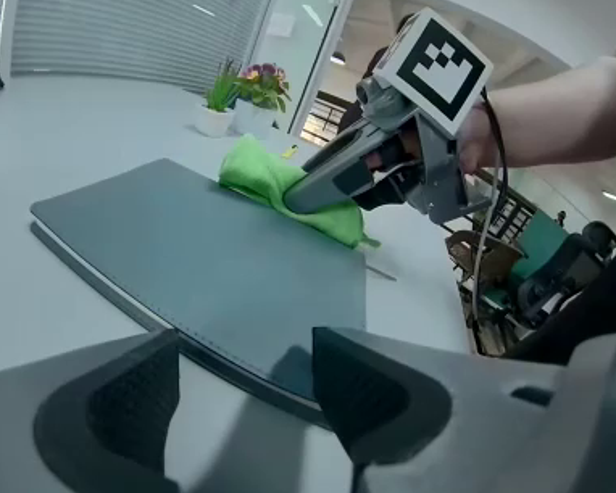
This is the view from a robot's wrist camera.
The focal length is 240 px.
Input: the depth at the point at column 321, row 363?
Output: Estimated at 0.094 meters.
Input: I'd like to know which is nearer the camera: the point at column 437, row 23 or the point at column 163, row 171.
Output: The point at column 437, row 23, I think.
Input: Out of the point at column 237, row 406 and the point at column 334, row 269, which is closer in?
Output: The point at column 237, row 406 is in front.
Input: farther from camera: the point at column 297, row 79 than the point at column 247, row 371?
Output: Yes
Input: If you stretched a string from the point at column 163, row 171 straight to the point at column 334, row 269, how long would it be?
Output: I'd say 0.171 meters.
